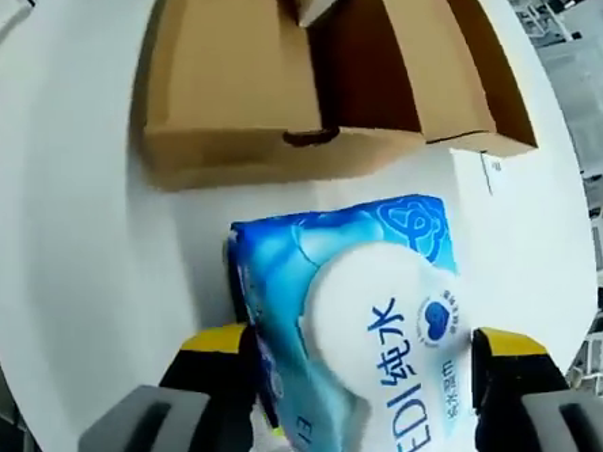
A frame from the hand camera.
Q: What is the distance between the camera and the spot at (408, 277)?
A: approx. 100 mm
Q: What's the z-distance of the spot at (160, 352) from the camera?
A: approx. 172 mm
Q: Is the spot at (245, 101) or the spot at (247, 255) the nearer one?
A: the spot at (247, 255)
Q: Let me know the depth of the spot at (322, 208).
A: approx. 229 mm
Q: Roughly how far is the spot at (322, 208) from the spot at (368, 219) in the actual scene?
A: approx. 118 mm
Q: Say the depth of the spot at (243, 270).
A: approx. 104 mm
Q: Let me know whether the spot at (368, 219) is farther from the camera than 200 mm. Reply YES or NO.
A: NO
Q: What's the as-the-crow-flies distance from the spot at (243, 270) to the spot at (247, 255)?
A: approx. 8 mm
